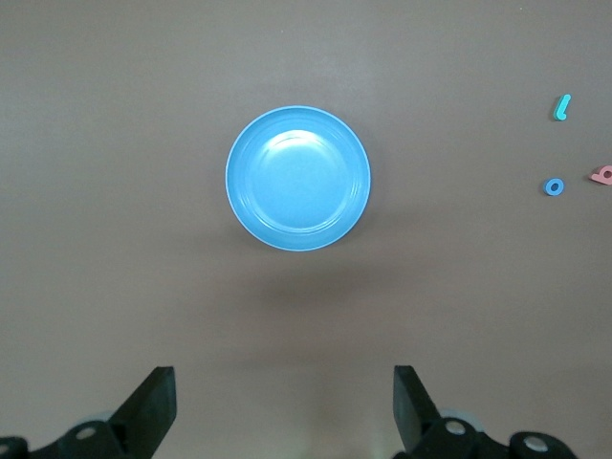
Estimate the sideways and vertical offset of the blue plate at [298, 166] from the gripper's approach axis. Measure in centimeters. left: 0.5 / up: 12.4
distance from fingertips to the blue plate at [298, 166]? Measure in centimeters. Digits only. 38.5
